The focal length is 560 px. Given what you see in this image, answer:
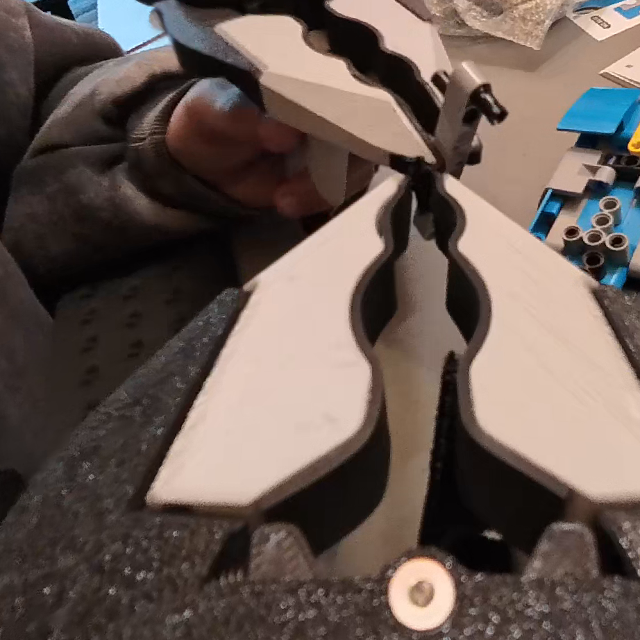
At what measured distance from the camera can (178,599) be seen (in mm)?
59

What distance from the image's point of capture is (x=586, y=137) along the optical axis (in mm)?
204

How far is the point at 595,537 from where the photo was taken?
61 millimetres

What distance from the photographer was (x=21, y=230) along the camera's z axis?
33.6 cm

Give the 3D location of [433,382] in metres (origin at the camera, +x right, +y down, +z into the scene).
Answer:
(0.049, 0.024, 0.232)

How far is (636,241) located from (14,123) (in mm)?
343

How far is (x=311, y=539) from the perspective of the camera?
0.254ft

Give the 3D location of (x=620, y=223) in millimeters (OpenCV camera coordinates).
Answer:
(109, -35, 183)

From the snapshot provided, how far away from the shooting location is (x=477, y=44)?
362 millimetres

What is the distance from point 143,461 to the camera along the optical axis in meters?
0.076

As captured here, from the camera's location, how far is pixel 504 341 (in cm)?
8.2

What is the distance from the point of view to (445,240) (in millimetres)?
123

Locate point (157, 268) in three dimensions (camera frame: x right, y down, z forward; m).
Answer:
(-0.083, -0.032, 0.325)
